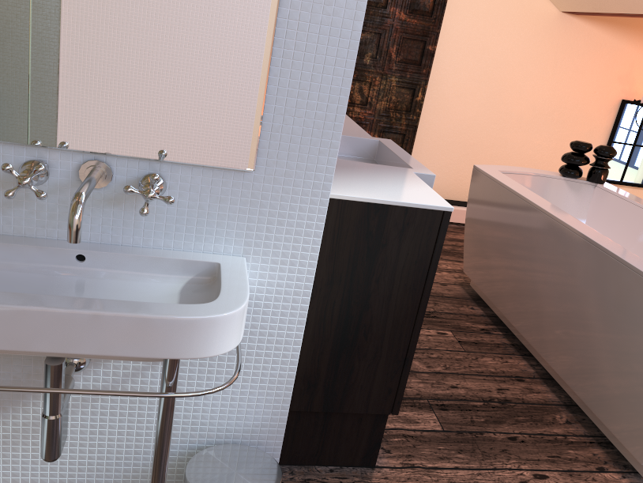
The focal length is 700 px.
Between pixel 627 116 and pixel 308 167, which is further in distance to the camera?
pixel 627 116

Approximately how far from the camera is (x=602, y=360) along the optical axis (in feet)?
7.92

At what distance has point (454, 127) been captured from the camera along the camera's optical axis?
16.7 feet

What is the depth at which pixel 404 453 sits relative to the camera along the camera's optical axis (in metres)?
2.23

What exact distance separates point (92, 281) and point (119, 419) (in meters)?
0.41

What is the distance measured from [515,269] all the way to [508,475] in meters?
1.16

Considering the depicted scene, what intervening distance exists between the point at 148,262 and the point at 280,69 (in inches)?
18.4

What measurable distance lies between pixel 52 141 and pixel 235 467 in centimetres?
80

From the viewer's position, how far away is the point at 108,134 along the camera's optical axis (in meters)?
1.36

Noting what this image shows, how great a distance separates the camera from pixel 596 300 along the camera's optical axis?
2.47 m

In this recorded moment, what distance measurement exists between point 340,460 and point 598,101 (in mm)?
4026

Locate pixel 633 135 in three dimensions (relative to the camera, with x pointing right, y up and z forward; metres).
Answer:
(2.39, 0.81, 5.29)

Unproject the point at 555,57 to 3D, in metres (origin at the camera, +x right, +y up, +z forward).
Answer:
(1.68, 1.32, 5.00)

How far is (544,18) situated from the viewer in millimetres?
4900

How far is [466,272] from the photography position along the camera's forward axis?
3.74m

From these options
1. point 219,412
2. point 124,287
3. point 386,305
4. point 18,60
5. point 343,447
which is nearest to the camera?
point 18,60

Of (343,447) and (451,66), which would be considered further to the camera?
(451,66)

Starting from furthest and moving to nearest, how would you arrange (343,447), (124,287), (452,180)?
1. (452,180)
2. (343,447)
3. (124,287)

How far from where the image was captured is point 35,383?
61.7 inches

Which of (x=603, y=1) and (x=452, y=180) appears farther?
(x=452, y=180)

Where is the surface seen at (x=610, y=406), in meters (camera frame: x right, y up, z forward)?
(1.00, -0.57, 2.36)

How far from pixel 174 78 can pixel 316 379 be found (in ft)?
3.15

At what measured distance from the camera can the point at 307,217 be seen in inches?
59.0
